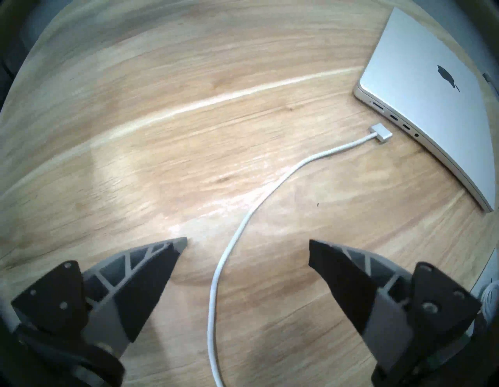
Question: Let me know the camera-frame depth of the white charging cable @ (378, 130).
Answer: Somewhere near 155 mm.

